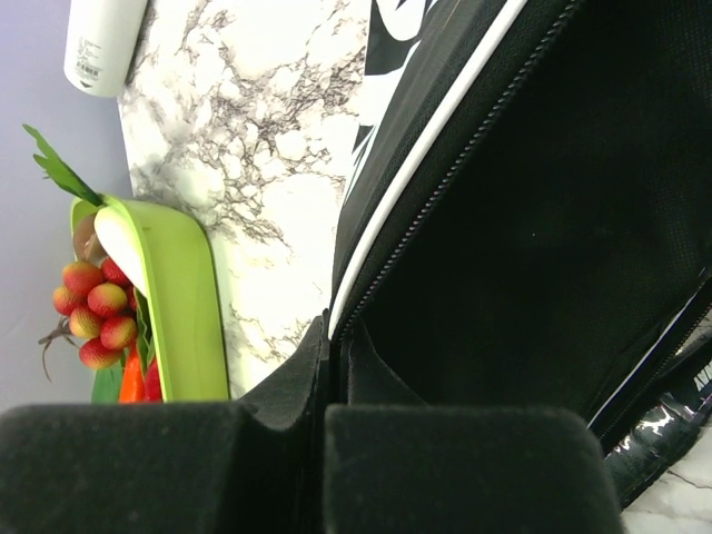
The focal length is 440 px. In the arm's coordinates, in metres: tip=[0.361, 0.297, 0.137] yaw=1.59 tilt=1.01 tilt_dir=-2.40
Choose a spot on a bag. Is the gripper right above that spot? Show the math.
Bag: pixel (523, 258)
Spot straight below the gripper: (495, 281)
Gap right in the picture ≈ 0.012 m
Gap up in the picture ≈ 0.013 m
Picture right, in the arm's axes = (cos(yaw), sin(yaw)) = (cos(1.59), sin(1.59)) = (-0.019, 1.000)
Picture up, in the arm's axes = (-sin(yaw), cos(yaw)) = (-1.000, -0.019)
Move = gap right * picture right + gap up * picture up = 0.012 * (-0.019, 1.000) + 0.013 * (-1.000, -0.019) = (-0.013, 0.012) m
New position = tip + move = (0.361, 0.297) + (-0.013, 0.012) = (0.348, 0.309) m
Length of the move = sqrt((-0.013)^2 + 0.012^2) = 0.018 m
Lined up (within 0.02 m)? 0.018 < 0.02, so yes
